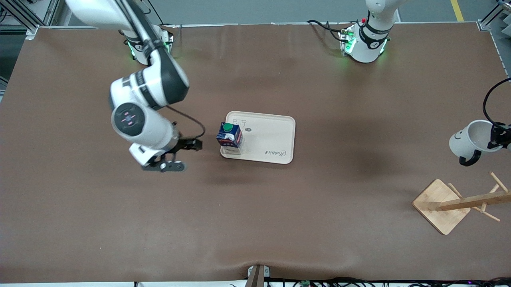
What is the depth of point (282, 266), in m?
0.946
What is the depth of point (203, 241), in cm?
99.8
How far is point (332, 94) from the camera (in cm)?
120.9
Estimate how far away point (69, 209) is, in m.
1.048
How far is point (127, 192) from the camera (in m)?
1.071
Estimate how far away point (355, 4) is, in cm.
244.5
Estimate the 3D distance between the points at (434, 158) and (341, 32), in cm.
71.7
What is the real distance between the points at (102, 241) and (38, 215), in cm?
28.6
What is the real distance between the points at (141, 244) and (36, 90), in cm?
90.4
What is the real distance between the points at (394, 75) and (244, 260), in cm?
105.3
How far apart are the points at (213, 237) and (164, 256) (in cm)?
19.1
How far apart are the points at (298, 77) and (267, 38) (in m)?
0.261
